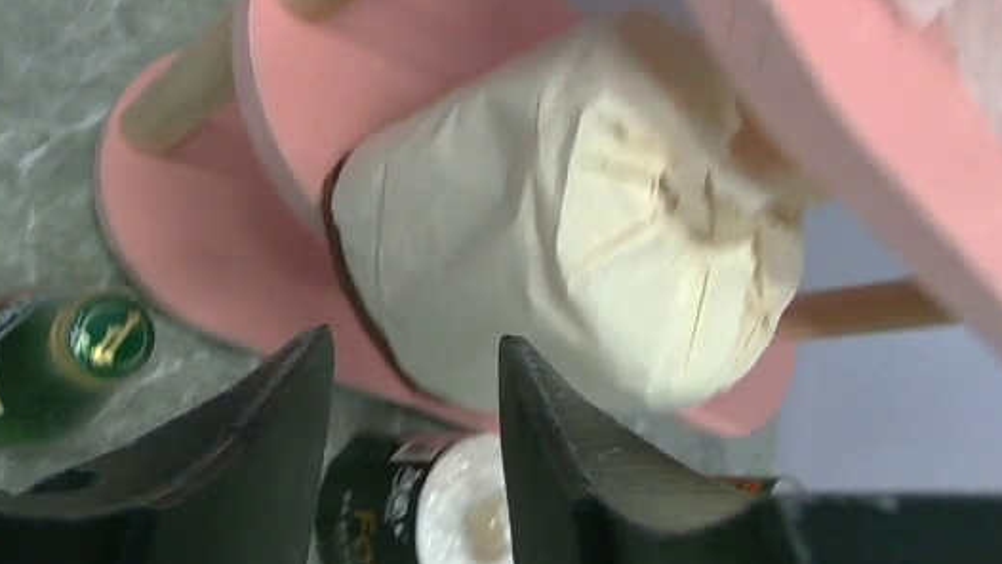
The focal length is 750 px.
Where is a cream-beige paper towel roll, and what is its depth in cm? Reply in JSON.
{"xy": [562, 206], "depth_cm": 17.8}
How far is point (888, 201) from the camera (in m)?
0.176
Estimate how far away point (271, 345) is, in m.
0.425
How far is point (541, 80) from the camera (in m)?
0.184
